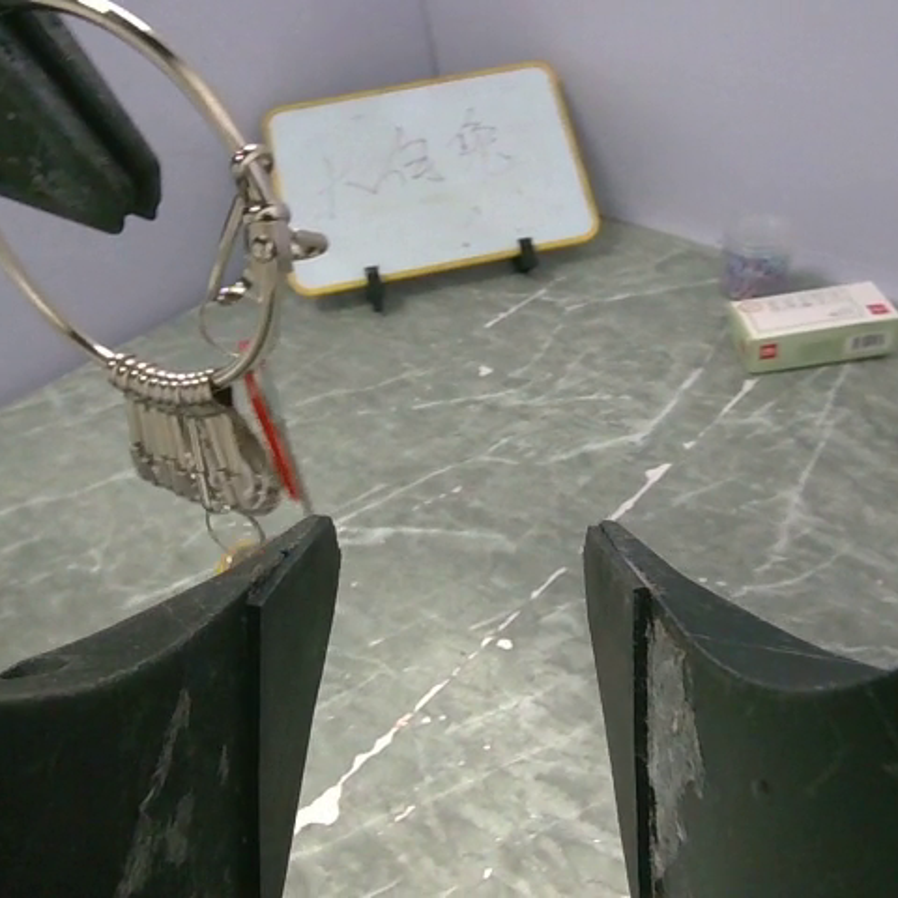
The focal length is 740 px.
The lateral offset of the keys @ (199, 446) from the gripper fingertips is 6.9 centimetres left.
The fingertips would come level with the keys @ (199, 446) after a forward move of 3.3 centimetres.
